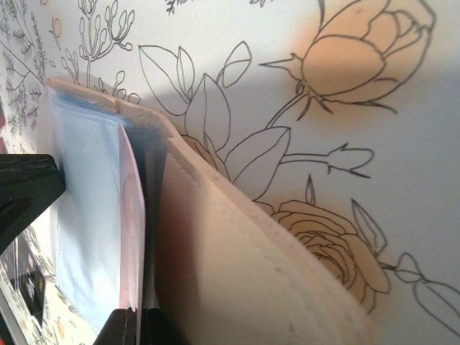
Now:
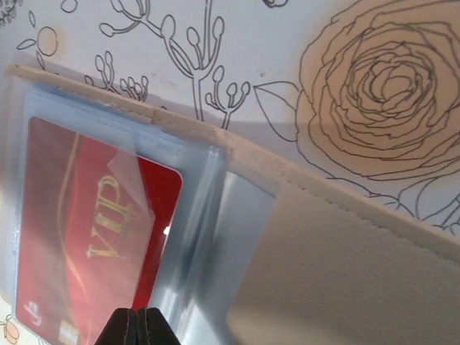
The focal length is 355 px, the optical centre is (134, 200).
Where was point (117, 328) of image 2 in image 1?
on the gripper
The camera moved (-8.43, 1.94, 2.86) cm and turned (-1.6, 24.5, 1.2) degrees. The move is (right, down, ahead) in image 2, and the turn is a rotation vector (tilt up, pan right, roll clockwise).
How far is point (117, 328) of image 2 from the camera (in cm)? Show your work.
Match in image 1: it moves with the camera, so can't triangulate
Depth by eye ≈ 7.9 cm
